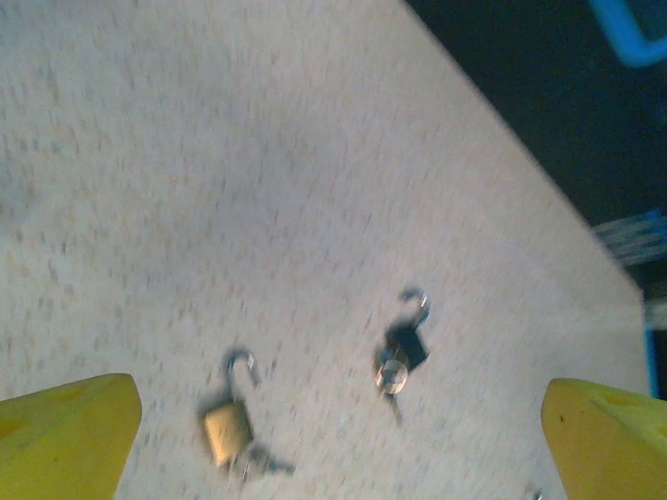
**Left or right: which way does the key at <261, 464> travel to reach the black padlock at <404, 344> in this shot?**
Right

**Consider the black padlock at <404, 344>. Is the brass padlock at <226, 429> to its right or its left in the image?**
Left

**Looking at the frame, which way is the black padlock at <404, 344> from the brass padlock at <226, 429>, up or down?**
Up

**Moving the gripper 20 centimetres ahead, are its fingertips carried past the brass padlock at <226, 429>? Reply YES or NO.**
YES

